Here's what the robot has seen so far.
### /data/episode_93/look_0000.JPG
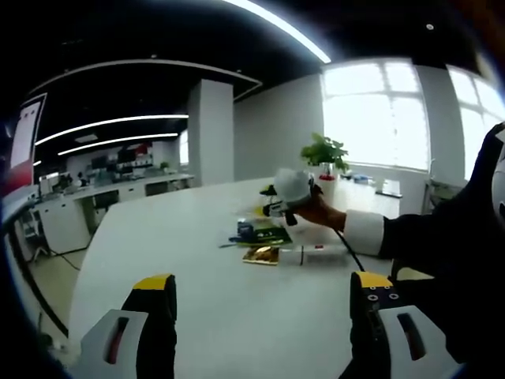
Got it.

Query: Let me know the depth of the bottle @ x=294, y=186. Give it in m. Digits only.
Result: 0.32
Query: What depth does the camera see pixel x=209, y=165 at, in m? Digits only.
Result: 2.86
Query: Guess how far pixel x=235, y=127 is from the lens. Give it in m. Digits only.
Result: 4.00
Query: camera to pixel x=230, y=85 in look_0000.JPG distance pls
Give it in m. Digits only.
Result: 2.77
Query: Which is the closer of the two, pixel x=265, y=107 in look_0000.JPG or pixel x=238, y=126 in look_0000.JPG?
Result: pixel x=265, y=107 in look_0000.JPG
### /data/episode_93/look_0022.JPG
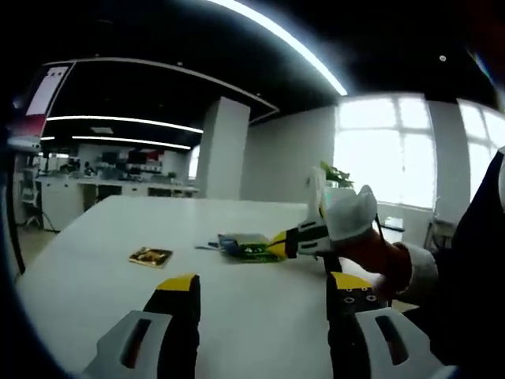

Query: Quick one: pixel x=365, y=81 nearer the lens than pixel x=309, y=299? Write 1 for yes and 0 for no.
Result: 0
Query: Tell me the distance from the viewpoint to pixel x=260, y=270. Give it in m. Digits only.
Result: 0.25
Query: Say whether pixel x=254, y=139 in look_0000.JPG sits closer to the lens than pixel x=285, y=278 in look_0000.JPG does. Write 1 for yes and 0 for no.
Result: 0
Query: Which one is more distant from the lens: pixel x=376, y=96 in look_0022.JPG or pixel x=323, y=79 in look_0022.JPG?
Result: pixel x=323, y=79 in look_0022.JPG
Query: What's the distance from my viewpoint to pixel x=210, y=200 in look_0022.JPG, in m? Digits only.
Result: 1.14
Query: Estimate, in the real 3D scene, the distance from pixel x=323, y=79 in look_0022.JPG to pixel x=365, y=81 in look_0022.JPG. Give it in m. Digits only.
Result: 0.76
